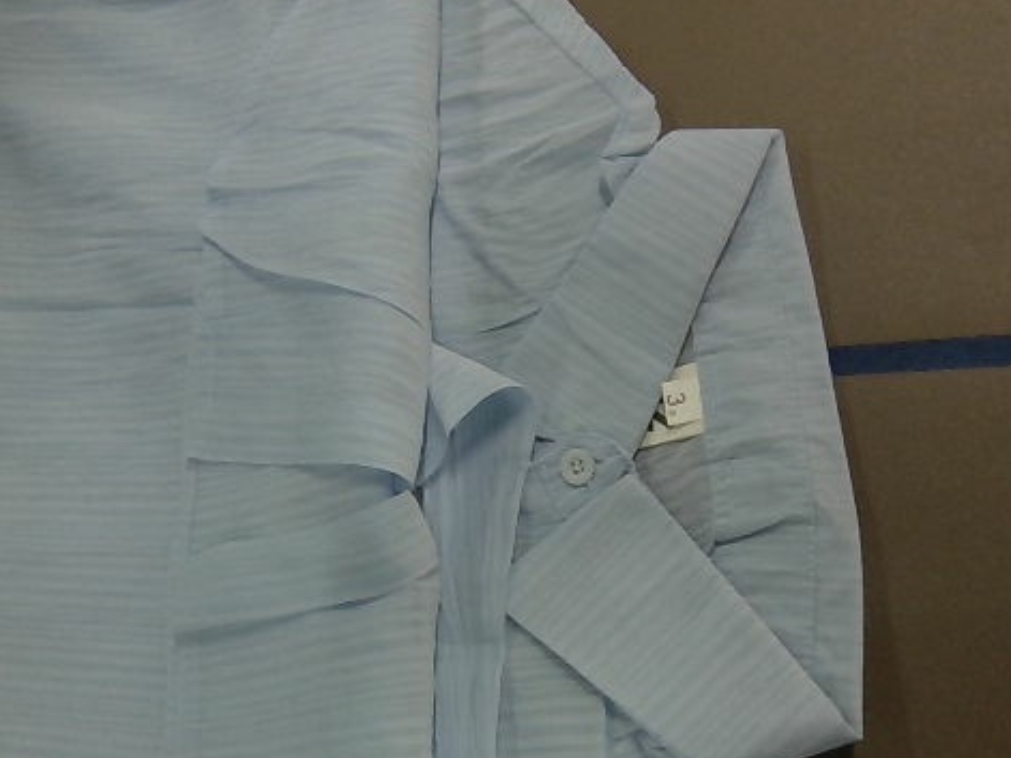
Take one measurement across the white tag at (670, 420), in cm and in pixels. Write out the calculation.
Actual size ≈ 2.0 cm
Edge pixels: (665, 383), (674, 442)
Size in the image = √((674 - 665)² + (442 - 383)²) = 60 px
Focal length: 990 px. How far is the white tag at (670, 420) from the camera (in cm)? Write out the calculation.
Depth = focal length × actual size / size in the image = 990 × 2.0 / 60 = 33.0 cm
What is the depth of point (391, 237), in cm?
37.3
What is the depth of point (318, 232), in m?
0.39
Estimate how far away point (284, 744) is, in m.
0.34
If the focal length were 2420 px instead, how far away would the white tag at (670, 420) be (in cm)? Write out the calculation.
Depth = focal length × actual size / size in the image = 2420 × 2.0 / 60 = 80.7 cm
